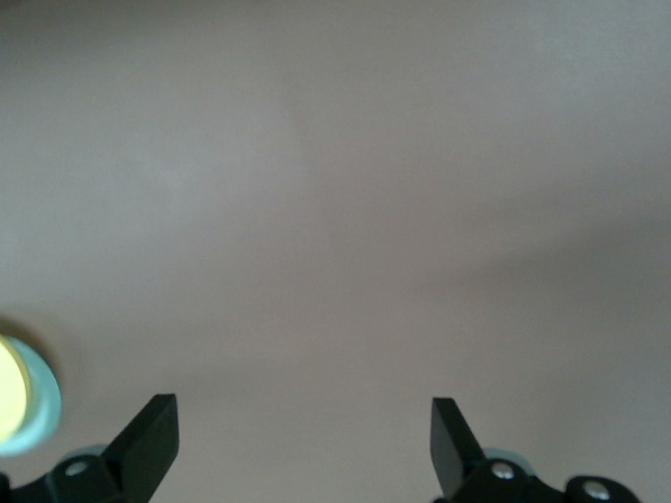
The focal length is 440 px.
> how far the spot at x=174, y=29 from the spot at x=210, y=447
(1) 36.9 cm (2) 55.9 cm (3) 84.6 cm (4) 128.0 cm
2
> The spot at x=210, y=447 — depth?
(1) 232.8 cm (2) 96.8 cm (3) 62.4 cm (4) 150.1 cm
3
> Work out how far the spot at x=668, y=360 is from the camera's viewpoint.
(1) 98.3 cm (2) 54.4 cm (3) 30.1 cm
2
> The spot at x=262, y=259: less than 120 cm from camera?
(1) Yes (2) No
1
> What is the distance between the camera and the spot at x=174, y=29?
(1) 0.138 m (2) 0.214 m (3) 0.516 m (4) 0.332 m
3
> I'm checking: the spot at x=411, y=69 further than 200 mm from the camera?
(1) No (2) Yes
2
